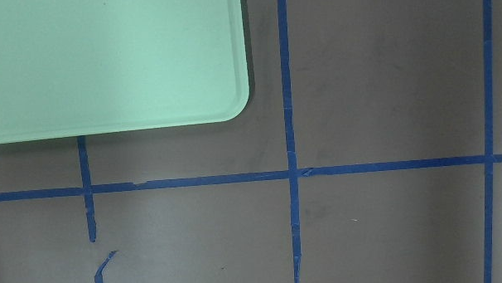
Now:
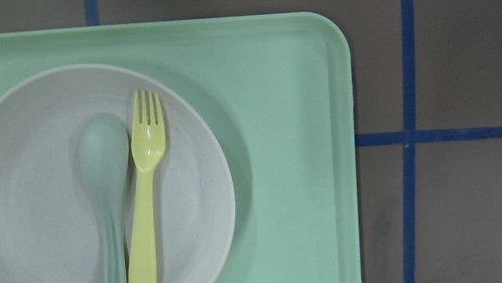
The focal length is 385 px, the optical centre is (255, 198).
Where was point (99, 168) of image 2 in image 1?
out of view
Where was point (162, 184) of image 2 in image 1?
out of view
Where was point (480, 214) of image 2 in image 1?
[337, 17]
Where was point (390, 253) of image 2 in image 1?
[272, 47]
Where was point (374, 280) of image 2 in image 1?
[262, 68]
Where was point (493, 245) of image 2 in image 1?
[348, 40]
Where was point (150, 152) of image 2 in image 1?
out of view
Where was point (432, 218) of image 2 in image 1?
[301, 20]
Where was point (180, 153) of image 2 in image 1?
out of view
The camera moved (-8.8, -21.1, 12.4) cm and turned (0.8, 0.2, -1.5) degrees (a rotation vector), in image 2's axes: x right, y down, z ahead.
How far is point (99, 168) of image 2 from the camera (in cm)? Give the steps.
Match in image 1: out of view, so can't triangulate
Depth by eye ≈ 27.7 cm
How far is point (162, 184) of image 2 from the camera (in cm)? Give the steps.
Match in image 1: out of view, so can't triangulate
Depth by eye ≈ 30.0 cm
